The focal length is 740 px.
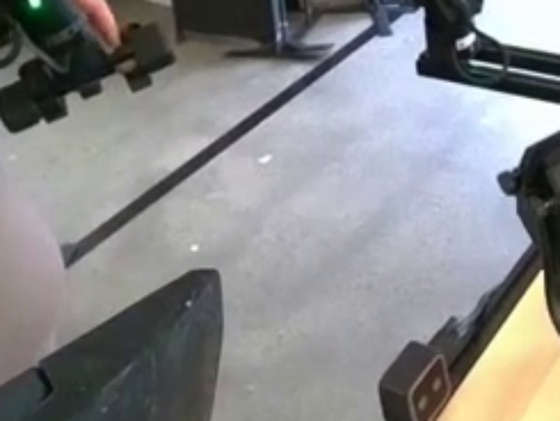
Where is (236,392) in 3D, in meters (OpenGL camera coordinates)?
(-0.089, -0.397, -1.670)

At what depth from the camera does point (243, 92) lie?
9.106 feet

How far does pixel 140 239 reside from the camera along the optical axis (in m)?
2.18

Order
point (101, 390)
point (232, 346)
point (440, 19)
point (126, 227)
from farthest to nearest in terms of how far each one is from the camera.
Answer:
point (126, 227), point (232, 346), point (440, 19), point (101, 390)

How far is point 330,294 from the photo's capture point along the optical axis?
6.069 ft

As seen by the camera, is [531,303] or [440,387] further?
[531,303]

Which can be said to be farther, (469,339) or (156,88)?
(156,88)

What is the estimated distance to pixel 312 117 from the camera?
2.53 m

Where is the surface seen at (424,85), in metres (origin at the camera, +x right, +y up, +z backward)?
(0.510, 0.438, -2.551)

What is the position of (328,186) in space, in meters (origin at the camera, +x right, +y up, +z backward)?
(0.148, 0.073, -2.200)

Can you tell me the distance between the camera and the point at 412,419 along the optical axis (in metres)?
0.50

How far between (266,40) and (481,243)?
1.50 m

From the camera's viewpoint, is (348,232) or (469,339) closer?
(469,339)

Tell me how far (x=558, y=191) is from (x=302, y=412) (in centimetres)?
132.0

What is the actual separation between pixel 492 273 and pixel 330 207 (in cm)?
53.3

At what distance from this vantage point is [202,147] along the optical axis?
2.52 meters

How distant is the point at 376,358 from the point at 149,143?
50.86 inches

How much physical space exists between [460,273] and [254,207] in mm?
667

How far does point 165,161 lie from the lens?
249.7cm

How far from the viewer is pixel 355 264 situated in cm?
191.2

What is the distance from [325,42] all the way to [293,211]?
109.0 centimetres

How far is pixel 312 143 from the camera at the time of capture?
2413 mm

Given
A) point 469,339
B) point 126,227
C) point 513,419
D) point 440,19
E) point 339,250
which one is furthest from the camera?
point 126,227
